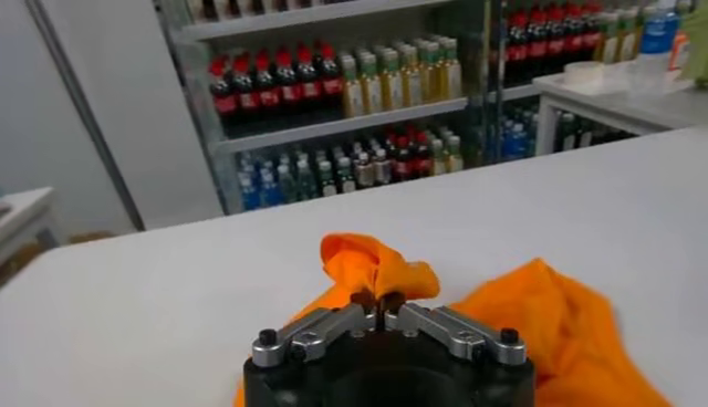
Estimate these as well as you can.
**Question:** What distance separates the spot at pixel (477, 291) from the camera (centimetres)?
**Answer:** 37.6 cm

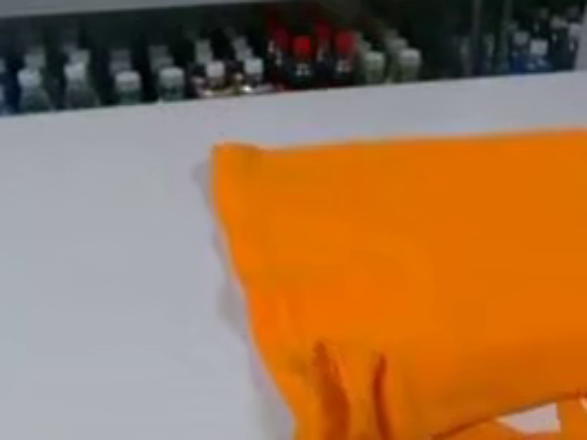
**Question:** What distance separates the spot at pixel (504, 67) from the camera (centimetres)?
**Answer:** 128.3 cm

